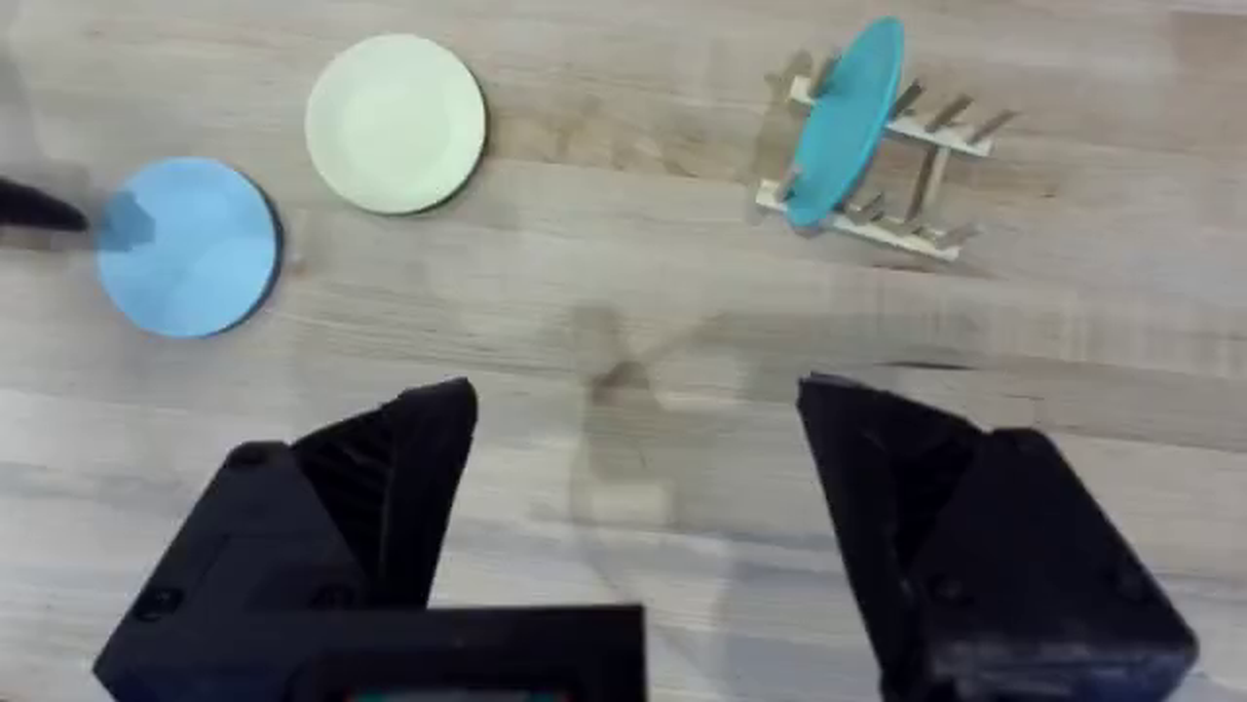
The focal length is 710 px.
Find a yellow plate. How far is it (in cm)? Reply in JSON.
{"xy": [396, 119], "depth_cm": 45.5}
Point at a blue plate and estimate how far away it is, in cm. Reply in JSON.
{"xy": [189, 248], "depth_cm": 45.7}
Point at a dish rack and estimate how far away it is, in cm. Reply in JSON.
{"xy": [916, 186], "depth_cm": 44.9}
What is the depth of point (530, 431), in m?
0.45
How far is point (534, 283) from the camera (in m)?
0.45
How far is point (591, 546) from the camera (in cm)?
44.7
